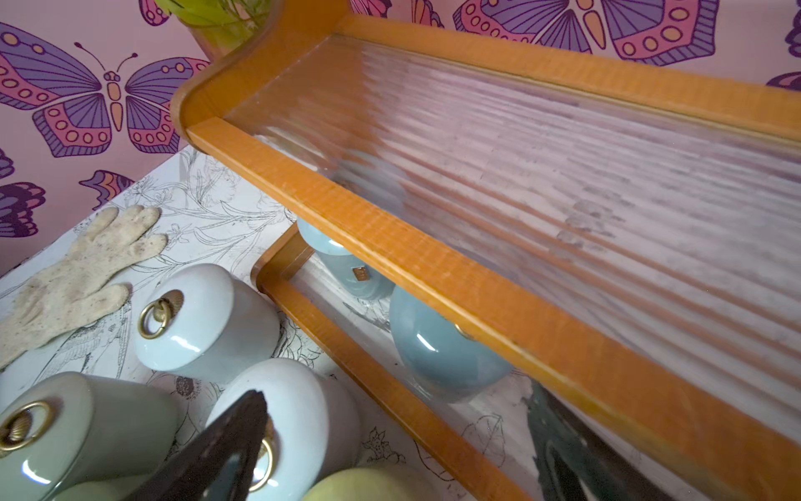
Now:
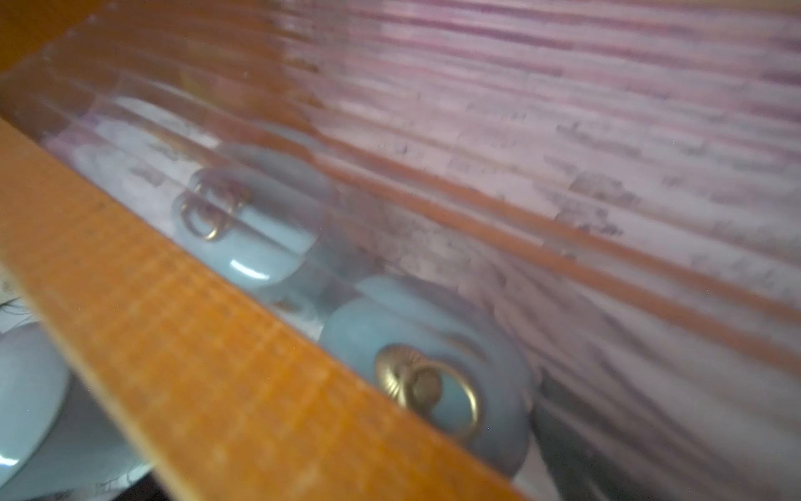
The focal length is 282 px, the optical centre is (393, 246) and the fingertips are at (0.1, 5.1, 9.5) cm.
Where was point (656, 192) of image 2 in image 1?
[641, 209]
